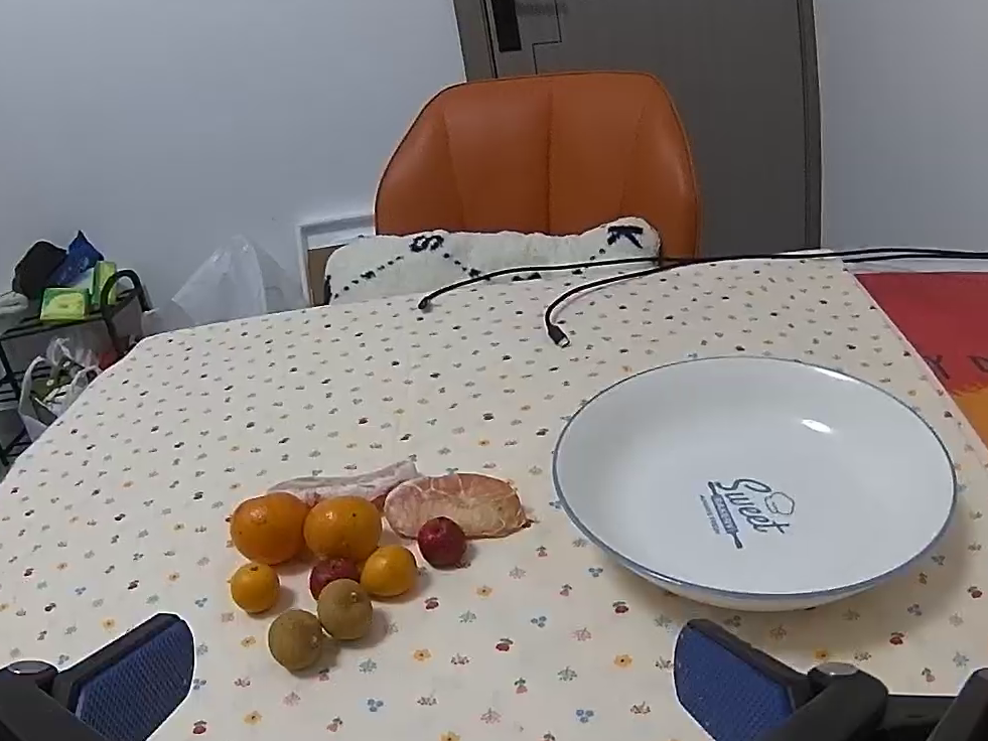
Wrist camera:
What sign is the brown-green fruit at (294,633)'s horizontal offset from centre if leftward counts as positive, positive or negative?
Answer: positive
Which way does the yellow fruit at (338,530) travel if it's shoved inward, toward the photo's middle, right or left?
Answer: right
Should a person facing the camera turn right to look at the brown-green fruit at (294,633)?
Answer: yes
